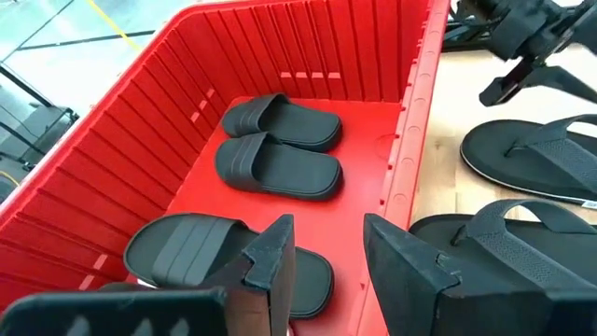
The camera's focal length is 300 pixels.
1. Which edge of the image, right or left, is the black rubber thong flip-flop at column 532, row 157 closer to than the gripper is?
Right.
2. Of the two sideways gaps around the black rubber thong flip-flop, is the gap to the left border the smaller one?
No.
